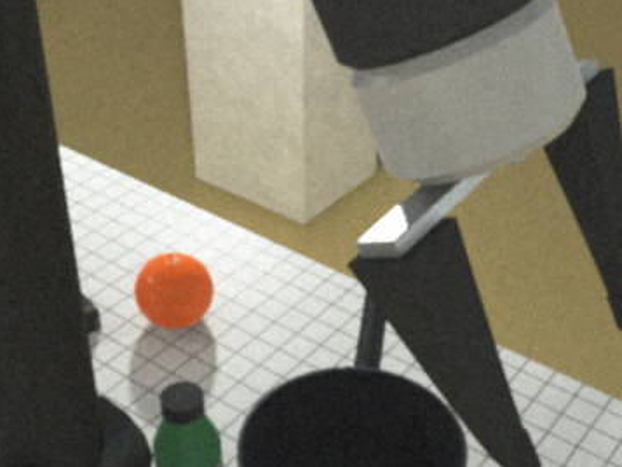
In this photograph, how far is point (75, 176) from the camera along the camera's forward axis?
46.76 inches

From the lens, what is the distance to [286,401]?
2.501ft

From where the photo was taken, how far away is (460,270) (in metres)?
0.296

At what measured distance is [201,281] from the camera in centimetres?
92.3

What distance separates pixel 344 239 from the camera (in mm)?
2622

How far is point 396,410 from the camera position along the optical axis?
2.552 ft

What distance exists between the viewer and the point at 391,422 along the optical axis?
2.584ft

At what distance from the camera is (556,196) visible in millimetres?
2811

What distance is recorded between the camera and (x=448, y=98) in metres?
0.285
